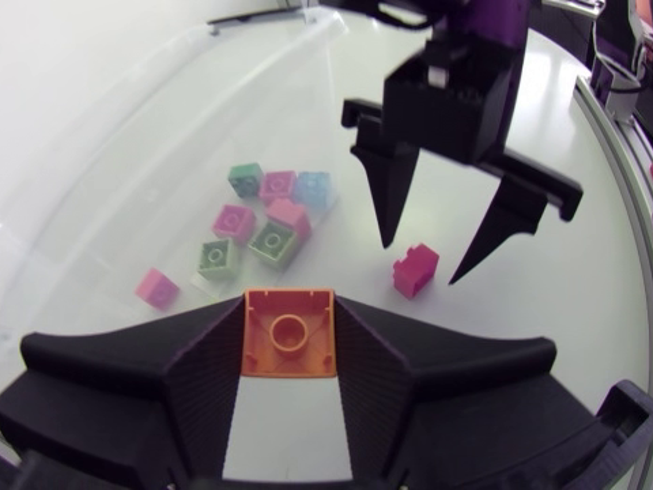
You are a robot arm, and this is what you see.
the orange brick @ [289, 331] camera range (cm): 10.2
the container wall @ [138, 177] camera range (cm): 9.8
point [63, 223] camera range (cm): 39.3
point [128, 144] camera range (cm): 22.9
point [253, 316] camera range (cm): 10.1
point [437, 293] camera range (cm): 23.8
